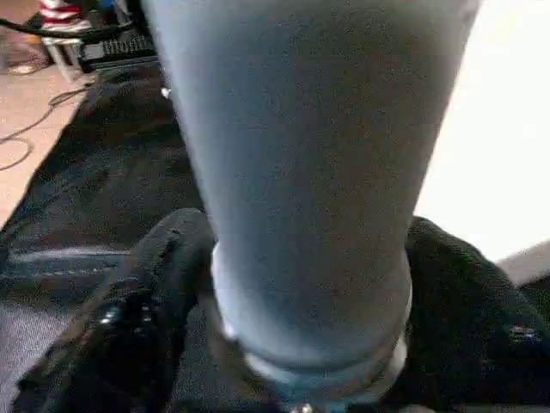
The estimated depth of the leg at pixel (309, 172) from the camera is 50 mm.
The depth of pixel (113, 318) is 63 mm.
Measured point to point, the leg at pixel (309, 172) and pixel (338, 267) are 22 mm apart.
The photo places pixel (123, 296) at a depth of 67 mm.
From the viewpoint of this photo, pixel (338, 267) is 63 mm away.
